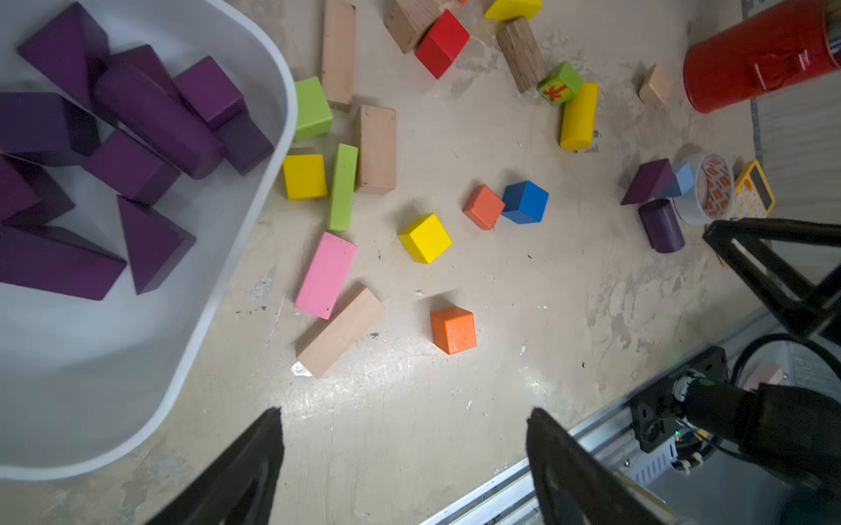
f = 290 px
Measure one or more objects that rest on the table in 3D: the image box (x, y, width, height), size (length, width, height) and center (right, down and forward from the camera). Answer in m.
yellow block: [399, 214, 54, 50]; [0.032, 0.032, 0.029]; [0.001, -0.019, 0.254] m
orange cube: [431, 307, 46, 48]; [0.032, 0.030, 0.029]; [0.027, 0.055, 0.269] m
blue cube: [502, 181, 47, 43]; [0.032, 0.031, 0.029]; [0.099, -0.053, 0.291] m
wooden block: [497, 17, 49, 76]; [0.058, 0.029, 0.016]; [0.100, -0.191, 0.290] m

